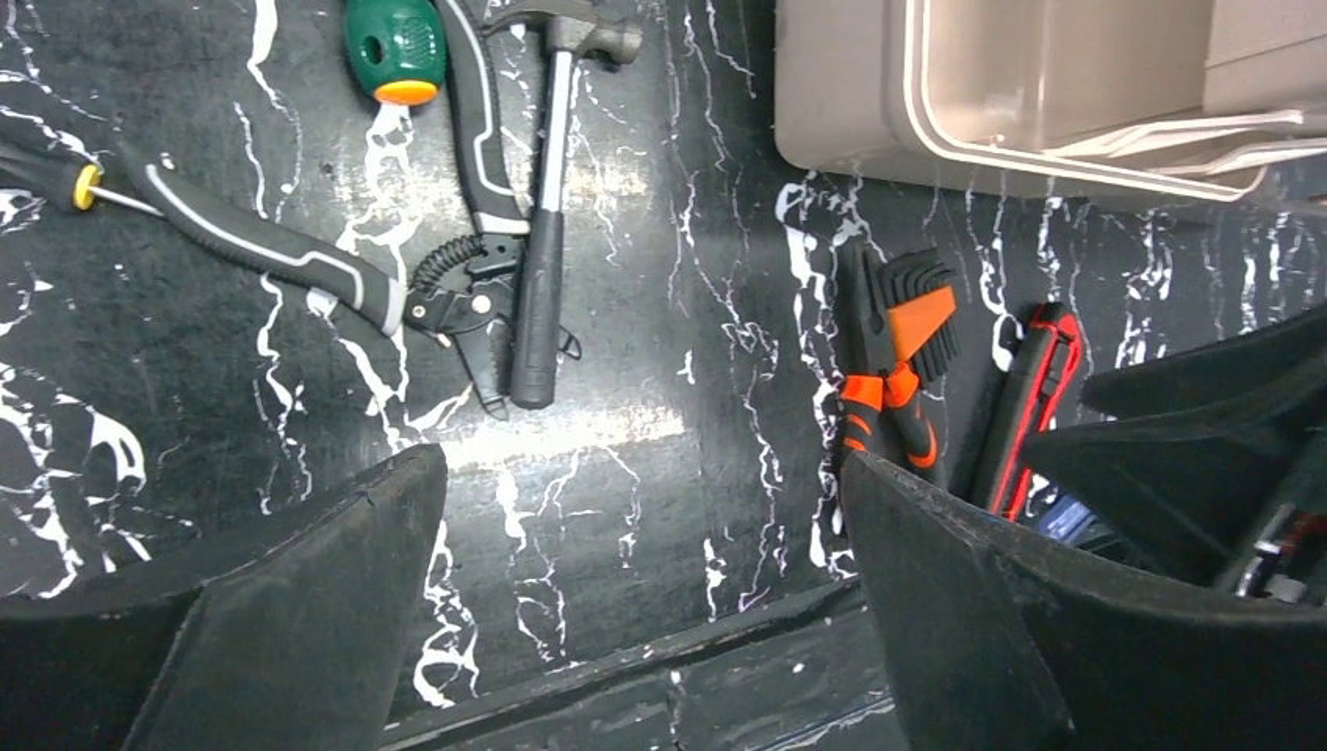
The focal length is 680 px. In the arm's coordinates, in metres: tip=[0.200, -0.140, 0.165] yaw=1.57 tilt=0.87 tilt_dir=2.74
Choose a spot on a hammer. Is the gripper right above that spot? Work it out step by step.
Hammer: at (543, 235)
Spot straight below the gripper: (496, 391)
Error right in the picture ~ 0.017 m
Error up in the picture ~ 0.064 m
Picture right, in the arm's axes = (cos(yaw), sin(yaw)) = (cos(1.57), sin(1.57)) = (0.001, 1.000)
Picture up, in the arm's axes = (-sin(yaw), cos(yaw)) = (-1.000, 0.001)
Move = error right * picture right + error up * picture up = 0.017 * (0.001, 1.000) + 0.064 * (-1.000, 0.001) = (-0.064, 0.017) m
Goal = tip + move = (0.200, -0.140) + (-0.064, 0.017) = (0.136, -0.123) m
Distance to move = sqrt((-0.064)**2 + 0.017**2) = 0.066 m
Lined up (within 0.02 m)? 0.066 >= 0.02, so no
